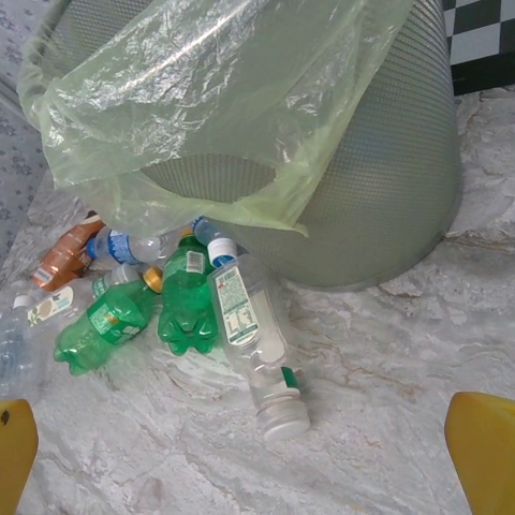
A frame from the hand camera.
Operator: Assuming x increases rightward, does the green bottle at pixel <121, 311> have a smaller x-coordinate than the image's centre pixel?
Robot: yes
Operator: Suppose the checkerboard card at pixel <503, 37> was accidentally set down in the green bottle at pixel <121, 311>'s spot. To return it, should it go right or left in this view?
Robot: right
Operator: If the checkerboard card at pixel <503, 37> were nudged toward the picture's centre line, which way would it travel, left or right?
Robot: left
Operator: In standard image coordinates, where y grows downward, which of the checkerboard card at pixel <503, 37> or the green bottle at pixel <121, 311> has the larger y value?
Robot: the green bottle
